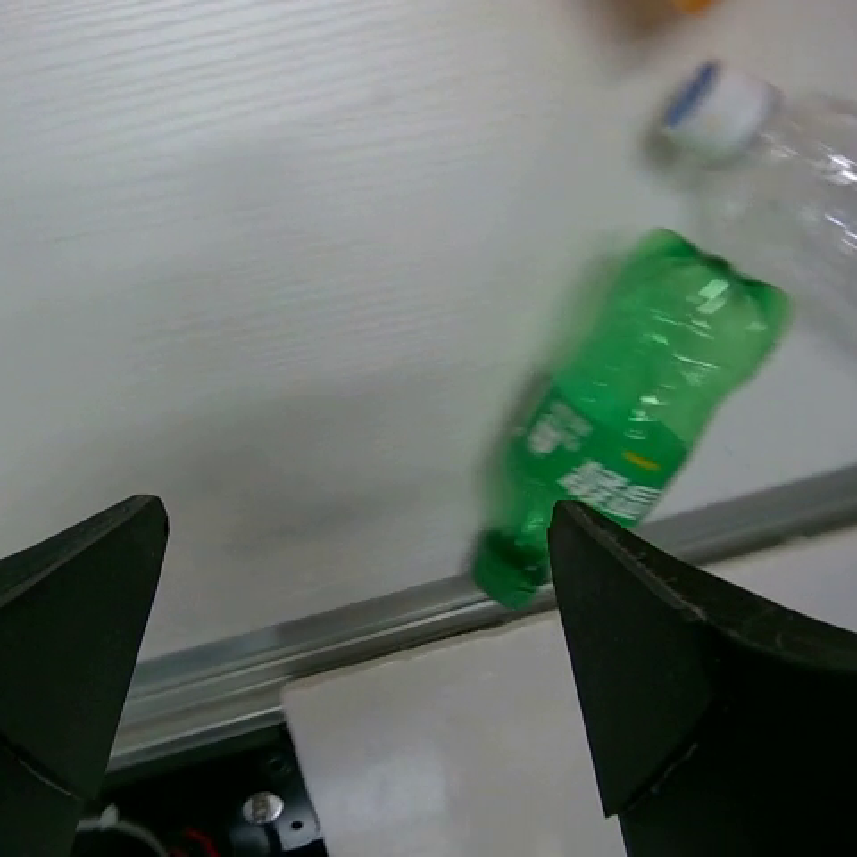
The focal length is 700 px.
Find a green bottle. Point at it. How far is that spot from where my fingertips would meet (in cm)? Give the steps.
Where the fingertips would meet: at (354, 514), depth ≈ 14.9 cm
Green bottle: at (684, 325), depth ≈ 23.3 cm
Ahead = object depth - fingertip depth = 23.3 - 14.9 = 8.4 cm
Right of the fingertips ≈ 10.7 cm
Down from the fingertips ≈ -5.3 cm
Total distance = √(ahead² + right² + down²) = √(8.4² + 10.7² + (-5.3)²) = 14.6 cm
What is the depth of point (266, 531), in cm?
29.4
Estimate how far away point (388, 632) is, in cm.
32.2
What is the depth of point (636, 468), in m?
0.24
